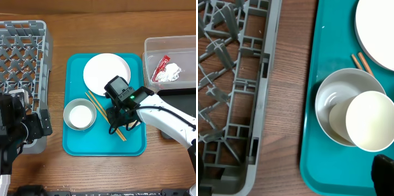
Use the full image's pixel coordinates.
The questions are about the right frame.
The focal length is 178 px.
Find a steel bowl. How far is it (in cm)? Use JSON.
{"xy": [328, 103], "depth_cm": 30.8}
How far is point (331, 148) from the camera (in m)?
0.30
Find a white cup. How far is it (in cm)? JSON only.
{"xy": [372, 121], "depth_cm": 23.2}
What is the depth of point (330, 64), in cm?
32.1
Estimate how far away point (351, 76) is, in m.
0.29
